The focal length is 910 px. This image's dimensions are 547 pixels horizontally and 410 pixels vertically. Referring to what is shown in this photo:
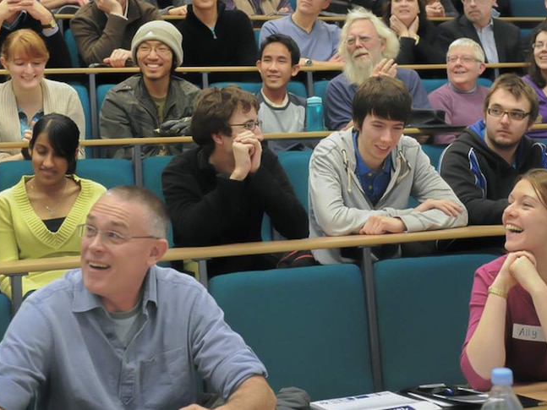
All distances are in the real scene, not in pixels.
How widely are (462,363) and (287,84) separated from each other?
2.44 metres

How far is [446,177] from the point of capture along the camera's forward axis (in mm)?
3221

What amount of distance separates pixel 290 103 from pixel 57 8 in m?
1.66

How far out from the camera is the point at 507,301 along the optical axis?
2.07m

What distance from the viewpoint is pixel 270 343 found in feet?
7.64

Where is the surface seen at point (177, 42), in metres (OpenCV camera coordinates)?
(-0.43, -0.73, 4.11)

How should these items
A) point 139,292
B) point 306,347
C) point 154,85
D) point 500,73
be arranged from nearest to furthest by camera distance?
point 139,292
point 306,347
point 154,85
point 500,73

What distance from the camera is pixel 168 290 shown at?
186 cm

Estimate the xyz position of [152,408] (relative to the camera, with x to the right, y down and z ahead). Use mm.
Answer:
(-235, 396, 1785)

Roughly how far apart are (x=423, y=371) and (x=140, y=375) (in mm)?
975

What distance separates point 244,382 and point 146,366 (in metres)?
0.20

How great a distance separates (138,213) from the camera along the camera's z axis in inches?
71.7

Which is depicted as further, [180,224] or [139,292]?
[180,224]

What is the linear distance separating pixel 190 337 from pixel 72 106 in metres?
2.24

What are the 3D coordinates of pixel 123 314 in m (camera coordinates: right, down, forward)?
(-0.30, 0.22, 1.83)

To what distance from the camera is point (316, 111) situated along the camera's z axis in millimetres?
4093

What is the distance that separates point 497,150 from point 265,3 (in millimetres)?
3030

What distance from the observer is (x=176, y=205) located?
2.82 meters

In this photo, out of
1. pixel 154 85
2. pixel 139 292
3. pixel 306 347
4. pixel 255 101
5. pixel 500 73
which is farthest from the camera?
pixel 500 73

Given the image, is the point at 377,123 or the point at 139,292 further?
the point at 377,123

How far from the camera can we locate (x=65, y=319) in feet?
5.78

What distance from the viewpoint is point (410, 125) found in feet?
12.7

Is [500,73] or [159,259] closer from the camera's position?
[159,259]
